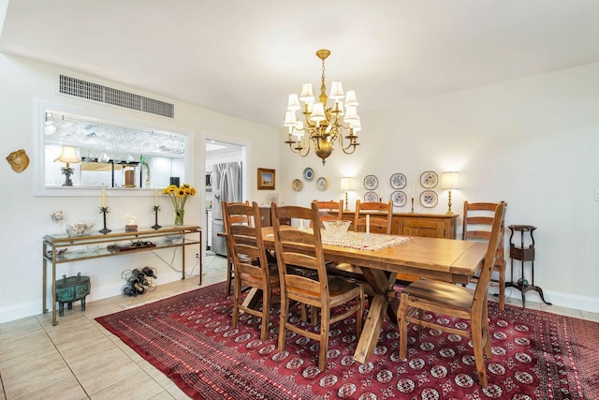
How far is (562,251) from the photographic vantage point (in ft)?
10.2

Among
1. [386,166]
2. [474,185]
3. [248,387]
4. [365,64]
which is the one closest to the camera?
[248,387]

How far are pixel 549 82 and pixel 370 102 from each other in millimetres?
2012

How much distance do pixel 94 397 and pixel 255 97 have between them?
3.43m

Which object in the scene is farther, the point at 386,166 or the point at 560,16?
the point at 386,166

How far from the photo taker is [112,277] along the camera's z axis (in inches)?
134

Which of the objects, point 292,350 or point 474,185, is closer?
point 292,350

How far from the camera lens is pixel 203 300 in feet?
10.6

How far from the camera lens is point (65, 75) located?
3.02m

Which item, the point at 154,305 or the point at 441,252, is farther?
the point at 154,305

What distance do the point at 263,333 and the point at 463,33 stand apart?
2.93 meters

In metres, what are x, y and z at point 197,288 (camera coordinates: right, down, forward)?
(-1.31, 1.14, 3.68)

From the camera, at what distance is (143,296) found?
133 inches

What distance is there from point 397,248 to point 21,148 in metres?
3.62

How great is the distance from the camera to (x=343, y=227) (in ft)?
8.46

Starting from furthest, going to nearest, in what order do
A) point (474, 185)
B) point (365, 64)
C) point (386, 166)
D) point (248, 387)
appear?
point (386, 166) → point (474, 185) → point (365, 64) → point (248, 387)

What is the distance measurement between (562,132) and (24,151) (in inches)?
220

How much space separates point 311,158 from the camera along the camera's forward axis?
5.22m

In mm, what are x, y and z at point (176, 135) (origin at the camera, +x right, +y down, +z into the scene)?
(-1774, -931, 4109)

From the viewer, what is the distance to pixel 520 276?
334 cm

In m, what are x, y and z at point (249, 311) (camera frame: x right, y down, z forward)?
(-0.41, 0.92, 2.36)

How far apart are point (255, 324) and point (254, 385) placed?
0.83 m

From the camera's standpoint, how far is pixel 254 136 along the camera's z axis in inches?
203
